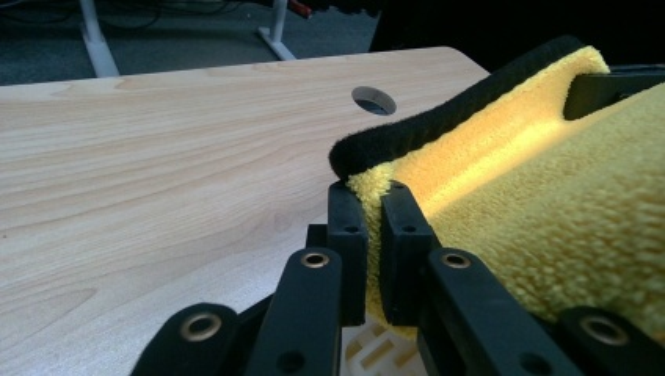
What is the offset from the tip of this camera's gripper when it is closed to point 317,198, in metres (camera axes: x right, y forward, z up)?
(-0.021, 0.134, 0.000)

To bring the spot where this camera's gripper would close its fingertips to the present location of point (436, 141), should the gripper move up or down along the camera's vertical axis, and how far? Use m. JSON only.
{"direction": "up", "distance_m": 0.023}

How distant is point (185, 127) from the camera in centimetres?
25.7

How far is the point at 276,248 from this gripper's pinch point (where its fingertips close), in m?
0.111

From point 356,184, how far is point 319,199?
15.0 cm

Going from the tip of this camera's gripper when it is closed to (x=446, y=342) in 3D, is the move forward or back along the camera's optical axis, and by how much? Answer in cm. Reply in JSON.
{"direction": "back", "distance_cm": 4.7}

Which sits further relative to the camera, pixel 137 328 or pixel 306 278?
pixel 137 328

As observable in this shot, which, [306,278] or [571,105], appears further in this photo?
[571,105]

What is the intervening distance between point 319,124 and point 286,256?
0.139 metres

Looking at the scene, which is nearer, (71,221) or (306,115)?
(71,221)

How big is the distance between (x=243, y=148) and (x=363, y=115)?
0.427 ft

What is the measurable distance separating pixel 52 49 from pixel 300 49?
39.54 inches

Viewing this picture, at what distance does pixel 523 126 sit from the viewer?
0.151 metres

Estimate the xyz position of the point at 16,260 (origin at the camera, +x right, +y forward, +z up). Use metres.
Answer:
(-0.155, 0.165, -0.035)

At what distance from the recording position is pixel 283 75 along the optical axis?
1.119ft

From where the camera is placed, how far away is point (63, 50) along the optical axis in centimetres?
120.5

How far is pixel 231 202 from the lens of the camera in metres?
0.223

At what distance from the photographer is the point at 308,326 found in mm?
52

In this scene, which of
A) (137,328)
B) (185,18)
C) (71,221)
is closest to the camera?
(137,328)

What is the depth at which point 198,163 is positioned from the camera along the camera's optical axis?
23.7 centimetres

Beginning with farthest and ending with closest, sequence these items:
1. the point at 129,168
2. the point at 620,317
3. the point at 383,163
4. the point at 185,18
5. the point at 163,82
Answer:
1. the point at 185,18
2. the point at 163,82
3. the point at 129,168
4. the point at 383,163
5. the point at 620,317

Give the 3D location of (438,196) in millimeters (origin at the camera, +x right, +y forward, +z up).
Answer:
(37, 119, -3)

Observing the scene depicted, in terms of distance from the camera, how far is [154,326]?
0.164 metres

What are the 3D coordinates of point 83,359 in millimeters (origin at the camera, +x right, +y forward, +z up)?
(-109, 148, -75)

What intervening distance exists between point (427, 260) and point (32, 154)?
0.246 m

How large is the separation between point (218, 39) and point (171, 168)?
1.532m

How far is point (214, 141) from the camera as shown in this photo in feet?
0.839
